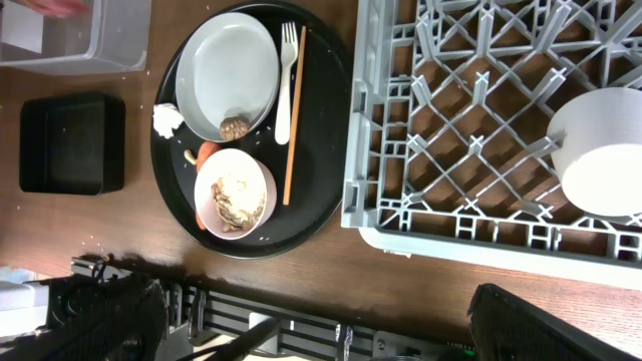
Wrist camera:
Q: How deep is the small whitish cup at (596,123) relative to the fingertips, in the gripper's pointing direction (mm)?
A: Approximately 158 millimeters
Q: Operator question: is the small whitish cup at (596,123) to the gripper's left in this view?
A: No
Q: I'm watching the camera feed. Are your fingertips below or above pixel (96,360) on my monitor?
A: Above
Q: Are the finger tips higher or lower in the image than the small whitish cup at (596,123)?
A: Lower
